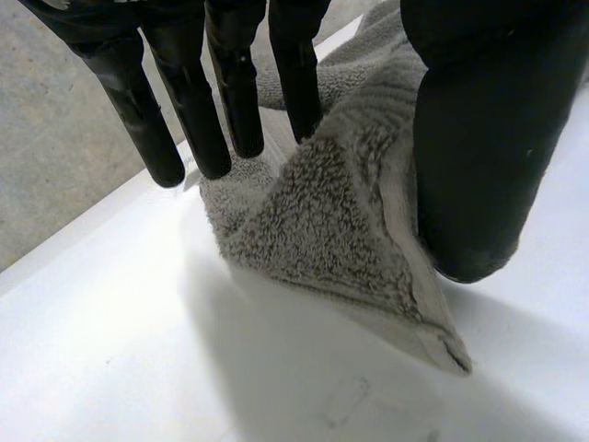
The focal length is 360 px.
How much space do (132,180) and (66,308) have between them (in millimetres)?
340

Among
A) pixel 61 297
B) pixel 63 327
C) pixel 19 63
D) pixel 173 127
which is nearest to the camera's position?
pixel 63 327

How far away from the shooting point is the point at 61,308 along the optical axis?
0.282 meters

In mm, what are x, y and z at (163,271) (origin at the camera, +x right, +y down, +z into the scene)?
(-92, 33, 251)

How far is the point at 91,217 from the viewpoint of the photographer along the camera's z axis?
52.3 cm

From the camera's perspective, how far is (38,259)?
1.620 ft

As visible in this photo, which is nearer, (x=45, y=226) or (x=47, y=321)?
(x=47, y=321)

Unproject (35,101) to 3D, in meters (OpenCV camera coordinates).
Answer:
(-0.368, -0.174, 0.507)

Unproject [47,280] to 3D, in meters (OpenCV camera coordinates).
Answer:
(-0.242, 0.055, 0.350)

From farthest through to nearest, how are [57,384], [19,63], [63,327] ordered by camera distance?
[19,63], [63,327], [57,384]

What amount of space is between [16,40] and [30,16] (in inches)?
1.49

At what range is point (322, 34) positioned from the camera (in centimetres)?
68.9

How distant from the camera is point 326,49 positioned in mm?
643

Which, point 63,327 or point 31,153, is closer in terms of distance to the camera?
point 63,327

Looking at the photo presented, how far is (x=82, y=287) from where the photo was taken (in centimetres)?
28.9

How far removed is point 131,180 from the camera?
0.580 meters

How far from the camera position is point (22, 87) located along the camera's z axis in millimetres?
496

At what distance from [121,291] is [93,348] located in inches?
1.83

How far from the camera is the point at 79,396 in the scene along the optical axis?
19.4 cm

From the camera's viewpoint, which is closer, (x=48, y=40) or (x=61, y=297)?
(x=61, y=297)

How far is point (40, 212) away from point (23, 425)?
44.2 cm

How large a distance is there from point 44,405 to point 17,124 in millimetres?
462

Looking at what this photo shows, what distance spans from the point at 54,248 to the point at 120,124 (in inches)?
8.28
